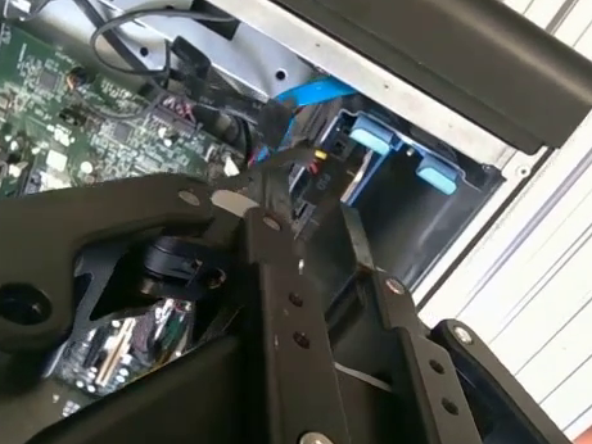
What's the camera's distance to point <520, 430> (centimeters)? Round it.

Its depth is about 10cm.

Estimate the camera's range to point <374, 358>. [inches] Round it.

4in.

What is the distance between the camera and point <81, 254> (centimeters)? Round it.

I'd estimate 8cm.

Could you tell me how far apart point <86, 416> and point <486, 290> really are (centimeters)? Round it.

Looks like 38cm.

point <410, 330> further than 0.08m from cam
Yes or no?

Yes

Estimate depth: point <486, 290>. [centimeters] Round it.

About 40cm from the camera.

